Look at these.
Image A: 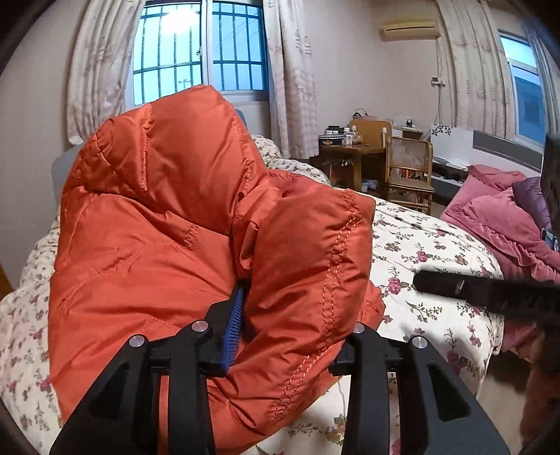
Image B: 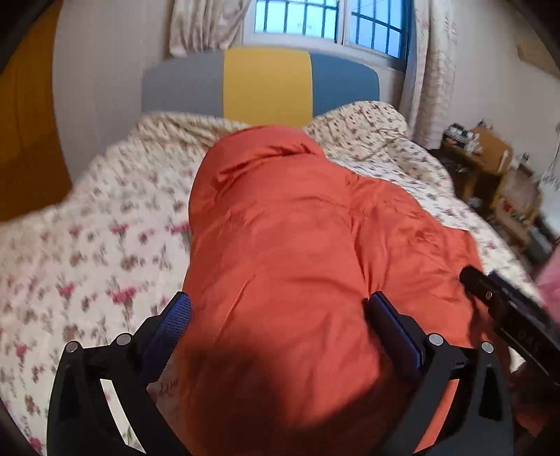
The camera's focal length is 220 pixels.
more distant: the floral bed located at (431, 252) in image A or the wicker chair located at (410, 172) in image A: The wicker chair
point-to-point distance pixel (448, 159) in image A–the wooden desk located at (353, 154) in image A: 145.1 centimeters
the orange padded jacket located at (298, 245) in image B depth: 11.8 centimeters
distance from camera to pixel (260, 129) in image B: 17.7 centimeters
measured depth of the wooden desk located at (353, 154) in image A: 147.9 centimeters
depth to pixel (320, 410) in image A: 11.9 centimeters
